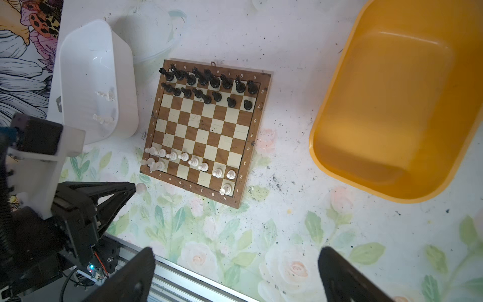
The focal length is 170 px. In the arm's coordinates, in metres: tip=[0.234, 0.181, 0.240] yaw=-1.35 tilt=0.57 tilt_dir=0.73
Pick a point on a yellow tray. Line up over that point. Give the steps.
Yellow tray: pixel (392, 104)
Going straight down, the gripper lands at: (272, 190)
Offset right in the image ≈ 0.185 m
Offset up in the image ≈ 0.134 m
Image right, in the arm's axes = (cos(yaw), sin(yaw)) = (cos(-1.35), sin(-1.35)) = (0.219, -0.976)
Image up, in the arm's axes = (-sin(yaw), cos(yaw)) = (0.976, 0.219)
Move = offset right × image right + offset up × image up = 0.185 × (0.219, -0.976) + 0.134 × (0.976, 0.219) = (0.171, -0.151) m
Goal = tip + move = (0.234, 0.181) + (0.171, -0.151) = (0.405, 0.030) m
Distance to move = √(0.171² + (-0.151)²) = 0.228 m
Already lined up (within 0.02 m)? 0.228 ≥ 0.02, so no
